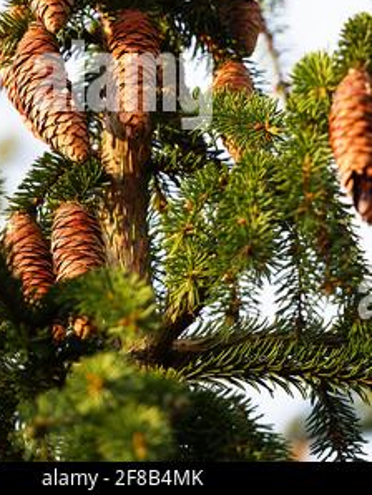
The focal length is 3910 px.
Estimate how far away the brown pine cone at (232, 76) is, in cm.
337.1
